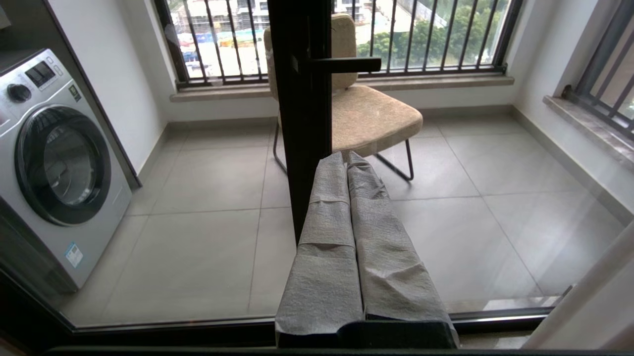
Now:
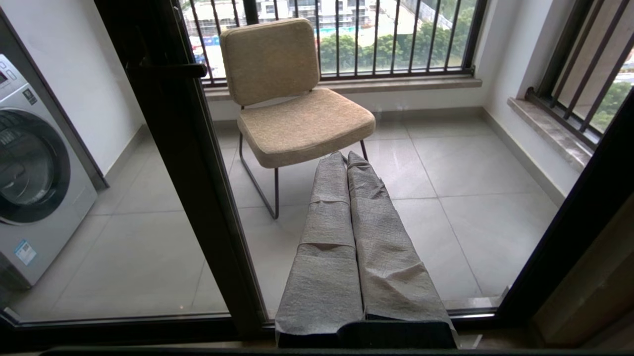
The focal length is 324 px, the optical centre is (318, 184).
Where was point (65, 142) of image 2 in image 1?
[105, 140]
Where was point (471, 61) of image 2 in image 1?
[503, 59]
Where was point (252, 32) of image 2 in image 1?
hidden
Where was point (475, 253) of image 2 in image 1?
[528, 252]
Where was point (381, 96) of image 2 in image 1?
[413, 94]
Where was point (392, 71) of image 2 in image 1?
[424, 68]
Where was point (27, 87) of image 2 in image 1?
[72, 83]
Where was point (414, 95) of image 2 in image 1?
[445, 92]
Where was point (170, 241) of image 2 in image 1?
[214, 242]
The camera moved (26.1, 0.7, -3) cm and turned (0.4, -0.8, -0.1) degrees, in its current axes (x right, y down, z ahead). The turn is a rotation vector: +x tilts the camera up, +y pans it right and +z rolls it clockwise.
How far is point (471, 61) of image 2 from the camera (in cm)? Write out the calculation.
Same point in image 1: (503, 59)
Lens distortion: small
Without the rotation = (503, 59) rotated by (-0.4, 0.8, 0.1) degrees = (509, 61)
Disparity in x = 509 - 471 = 38 px
Pixels from centre = 509 - 318 = 191 px
Depth = (focal length * move right - pixels from centre * move ahead) / disparity = (324 * 26.1 - 191 * (-3)) / 38 = (8456.4 - (-573)) / 38 = 9029.4 / 38 = 237.6 cm
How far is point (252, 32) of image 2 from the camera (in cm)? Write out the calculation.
Same point in image 1: hidden, so can't triangulate
Depth by eye ~ 166.5 cm
